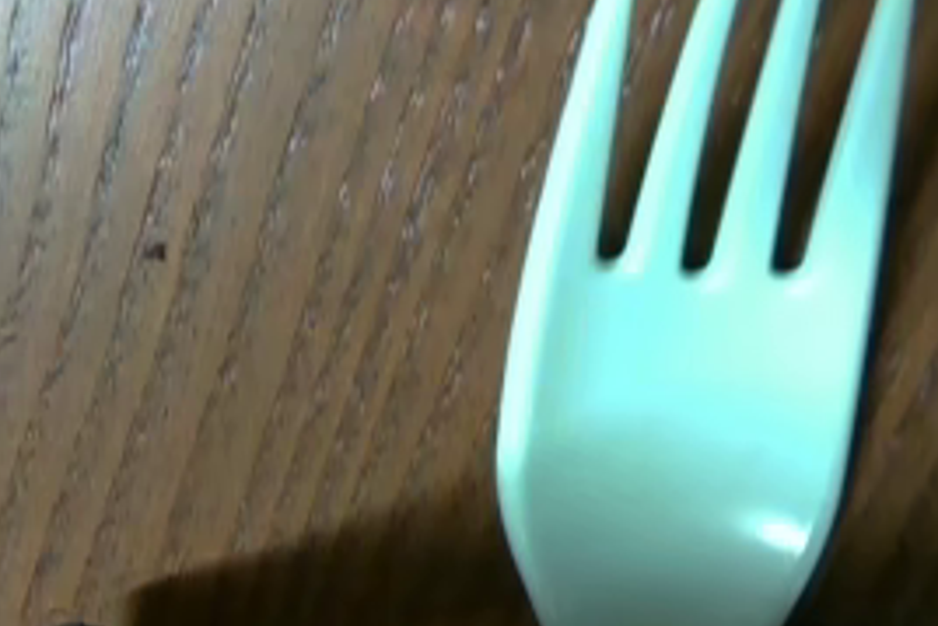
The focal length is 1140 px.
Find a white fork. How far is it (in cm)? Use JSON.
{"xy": [680, 372], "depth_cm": 8.4}
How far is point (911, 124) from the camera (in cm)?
8.0
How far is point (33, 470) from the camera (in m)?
0.095
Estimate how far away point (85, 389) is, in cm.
9.2
